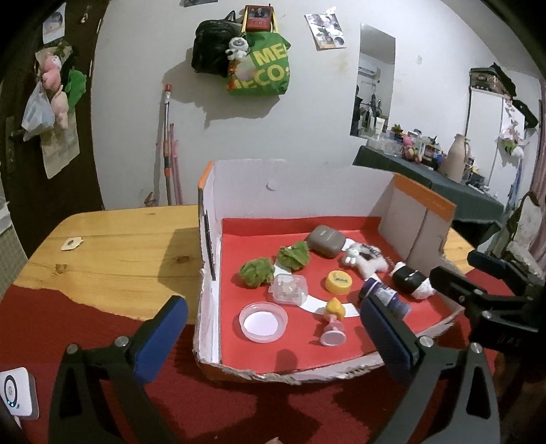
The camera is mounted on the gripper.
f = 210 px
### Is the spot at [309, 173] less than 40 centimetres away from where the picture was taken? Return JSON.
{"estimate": true}

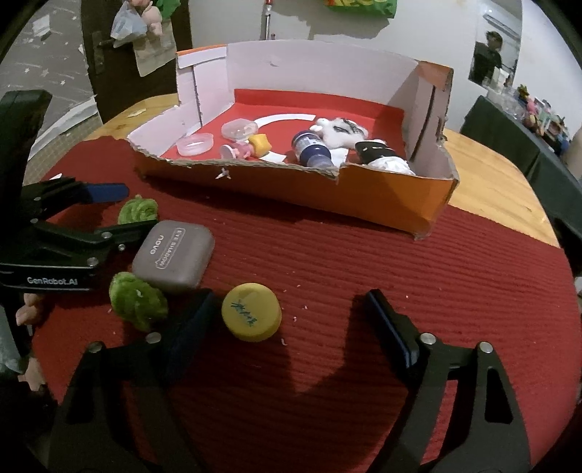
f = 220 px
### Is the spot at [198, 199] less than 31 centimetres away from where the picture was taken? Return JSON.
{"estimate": true}

